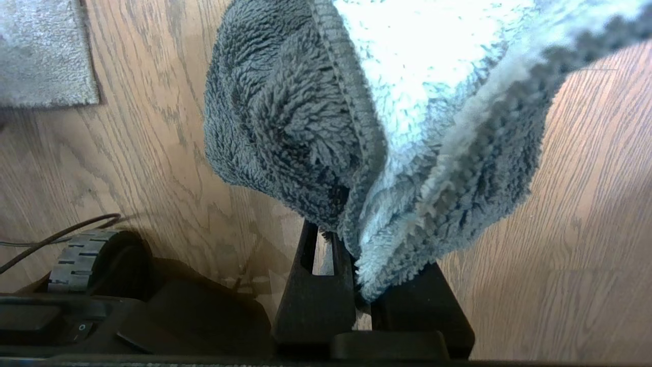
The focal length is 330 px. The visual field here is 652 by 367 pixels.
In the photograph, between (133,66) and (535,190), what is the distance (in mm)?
608

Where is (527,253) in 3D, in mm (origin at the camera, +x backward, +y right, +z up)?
(-543, 349, -121)

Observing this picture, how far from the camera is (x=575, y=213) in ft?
1.666

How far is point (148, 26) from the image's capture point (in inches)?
16.24

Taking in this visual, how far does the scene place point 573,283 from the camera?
0.547m

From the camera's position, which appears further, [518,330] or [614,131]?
[518,330]

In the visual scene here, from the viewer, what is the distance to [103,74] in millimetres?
435

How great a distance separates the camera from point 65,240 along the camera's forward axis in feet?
1.757

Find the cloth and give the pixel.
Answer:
[367, 127]

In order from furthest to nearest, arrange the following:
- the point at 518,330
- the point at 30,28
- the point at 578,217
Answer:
the point at 518,330 → the point at 578,217 → the point at 30,28

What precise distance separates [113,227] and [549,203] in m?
0.701

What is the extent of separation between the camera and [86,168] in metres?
0.489

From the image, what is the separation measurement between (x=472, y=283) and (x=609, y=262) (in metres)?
0.220

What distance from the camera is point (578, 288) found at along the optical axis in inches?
21.63

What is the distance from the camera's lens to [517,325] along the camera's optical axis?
58.7cm

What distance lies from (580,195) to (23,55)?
796 millimetres

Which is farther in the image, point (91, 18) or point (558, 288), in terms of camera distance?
point (558, 288)

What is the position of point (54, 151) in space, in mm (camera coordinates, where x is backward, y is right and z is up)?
(-479, -393, 45)
